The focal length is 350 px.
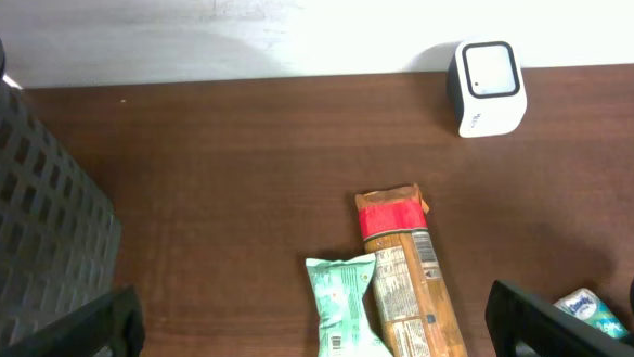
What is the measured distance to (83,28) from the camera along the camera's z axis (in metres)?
0.545

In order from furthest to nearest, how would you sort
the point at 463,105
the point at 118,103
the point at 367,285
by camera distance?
the point at 118,103
the point at 463,105
the point at 367,285

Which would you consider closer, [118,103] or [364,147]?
[364,147]

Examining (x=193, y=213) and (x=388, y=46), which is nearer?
(x=193, y=213)

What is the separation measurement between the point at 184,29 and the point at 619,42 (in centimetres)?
69.3

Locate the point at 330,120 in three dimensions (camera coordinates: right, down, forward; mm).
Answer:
(21, -93, 574)

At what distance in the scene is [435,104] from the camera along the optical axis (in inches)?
22.79

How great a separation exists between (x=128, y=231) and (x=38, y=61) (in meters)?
0.368

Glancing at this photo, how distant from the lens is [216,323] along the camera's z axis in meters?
0.432

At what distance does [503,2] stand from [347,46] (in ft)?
0.762

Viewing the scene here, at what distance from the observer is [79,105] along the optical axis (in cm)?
62.3

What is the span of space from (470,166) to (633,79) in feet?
1.124

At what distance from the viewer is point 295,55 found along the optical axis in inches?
23.17

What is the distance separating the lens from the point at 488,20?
525 millimetres

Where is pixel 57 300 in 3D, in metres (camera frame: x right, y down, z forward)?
(-0.260, 0.122, 0.350)

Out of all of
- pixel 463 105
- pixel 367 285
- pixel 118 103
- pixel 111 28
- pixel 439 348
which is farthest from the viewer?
pixel 118 103

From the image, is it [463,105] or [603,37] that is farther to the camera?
[603,37]

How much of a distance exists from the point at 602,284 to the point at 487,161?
207 millimetres

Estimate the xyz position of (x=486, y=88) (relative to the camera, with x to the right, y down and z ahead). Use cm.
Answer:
(24.2, -12.9, 50.0)

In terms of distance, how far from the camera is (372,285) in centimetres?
44.5

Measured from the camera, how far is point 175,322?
1.429 feet

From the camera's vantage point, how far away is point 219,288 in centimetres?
45.4

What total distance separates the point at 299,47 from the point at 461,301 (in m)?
0.442
